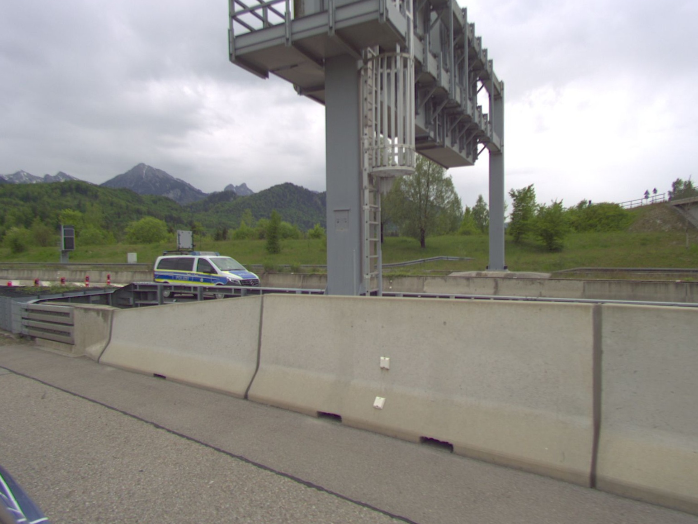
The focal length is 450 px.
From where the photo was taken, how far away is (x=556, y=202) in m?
46.8

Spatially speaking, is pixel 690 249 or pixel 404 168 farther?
pixel 690 249

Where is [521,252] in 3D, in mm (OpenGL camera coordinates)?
(18272, 987, -47134)

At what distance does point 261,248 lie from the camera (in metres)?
62.2

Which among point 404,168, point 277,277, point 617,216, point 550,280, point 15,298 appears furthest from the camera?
point 617,216

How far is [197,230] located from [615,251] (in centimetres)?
5187

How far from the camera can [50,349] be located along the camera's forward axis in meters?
8.69

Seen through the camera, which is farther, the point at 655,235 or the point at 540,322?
the point at 655,235

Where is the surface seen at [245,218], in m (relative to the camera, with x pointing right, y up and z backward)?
(-18.01, 7.44, -79.44)

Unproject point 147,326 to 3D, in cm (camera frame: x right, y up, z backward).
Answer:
(-293, -90, -664)

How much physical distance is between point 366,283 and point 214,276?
40.4ft

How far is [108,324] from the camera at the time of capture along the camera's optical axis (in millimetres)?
7310

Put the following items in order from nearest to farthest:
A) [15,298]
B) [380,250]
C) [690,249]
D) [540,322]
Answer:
[380,250], [15,298], [540,322], [690,249]

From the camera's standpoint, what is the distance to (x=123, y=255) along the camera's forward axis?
67363 mm

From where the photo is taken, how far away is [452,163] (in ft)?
59.9

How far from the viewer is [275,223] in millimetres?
56838

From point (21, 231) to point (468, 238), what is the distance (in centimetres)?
7518

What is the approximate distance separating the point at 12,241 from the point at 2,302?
83529mm

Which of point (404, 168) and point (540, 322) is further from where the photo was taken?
point (540, 322)

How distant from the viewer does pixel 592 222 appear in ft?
182

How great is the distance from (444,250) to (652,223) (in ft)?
84.9

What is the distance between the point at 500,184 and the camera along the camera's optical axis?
20.7 m

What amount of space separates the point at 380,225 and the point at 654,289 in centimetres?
1495
